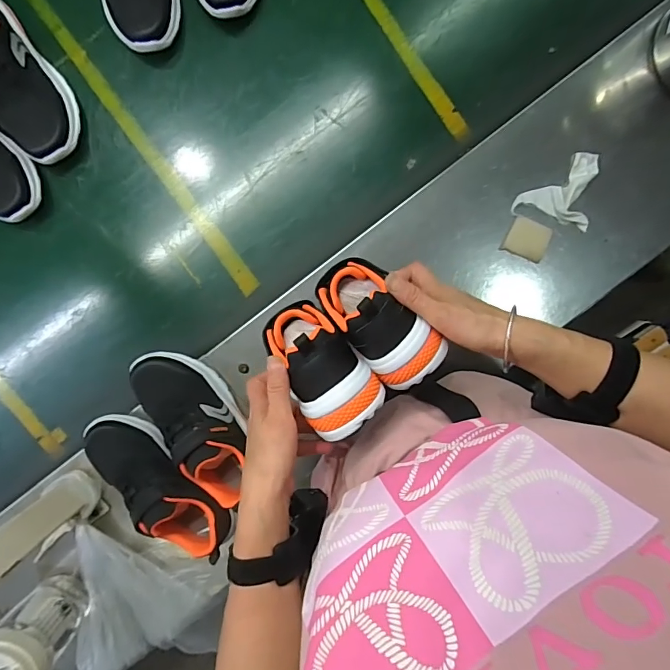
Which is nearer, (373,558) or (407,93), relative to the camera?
(373,558)

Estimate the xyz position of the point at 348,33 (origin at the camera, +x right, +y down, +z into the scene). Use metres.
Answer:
(0.018, -0.399, 0.588)

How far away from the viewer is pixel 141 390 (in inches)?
21.16

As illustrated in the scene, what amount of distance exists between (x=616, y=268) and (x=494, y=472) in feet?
1.565

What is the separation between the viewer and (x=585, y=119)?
1.958 ft

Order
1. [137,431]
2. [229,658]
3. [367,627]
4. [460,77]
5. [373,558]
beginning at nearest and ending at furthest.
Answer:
1. [367,627]
2. [373,558]
3. [229,658]
4. [137,431]
5. [460,77]

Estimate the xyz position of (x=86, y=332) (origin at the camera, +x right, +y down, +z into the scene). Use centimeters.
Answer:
(-33.7, -0.2, 60.5)

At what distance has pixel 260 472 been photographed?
366 millimetres

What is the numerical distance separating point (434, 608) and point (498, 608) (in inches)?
1.38

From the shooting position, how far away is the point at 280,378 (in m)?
0.387

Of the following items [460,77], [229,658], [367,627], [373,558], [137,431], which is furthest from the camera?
[460,77]

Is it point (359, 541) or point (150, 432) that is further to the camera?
point (150, 432)

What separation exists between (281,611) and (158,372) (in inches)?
12.19

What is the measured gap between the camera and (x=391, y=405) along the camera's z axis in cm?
48.5

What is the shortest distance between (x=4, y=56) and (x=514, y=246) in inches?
25.41

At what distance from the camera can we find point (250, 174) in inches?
23.59

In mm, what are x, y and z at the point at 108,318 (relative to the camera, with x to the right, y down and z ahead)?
(-308, -23, 604)

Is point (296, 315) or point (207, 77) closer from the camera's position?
point (296, 315)

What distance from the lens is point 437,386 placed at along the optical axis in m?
0.505

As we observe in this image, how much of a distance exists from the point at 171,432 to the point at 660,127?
2.465 feet

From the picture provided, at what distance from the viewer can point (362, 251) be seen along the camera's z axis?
573mm

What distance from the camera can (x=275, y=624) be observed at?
347 mm

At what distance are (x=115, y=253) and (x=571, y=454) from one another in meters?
0.579
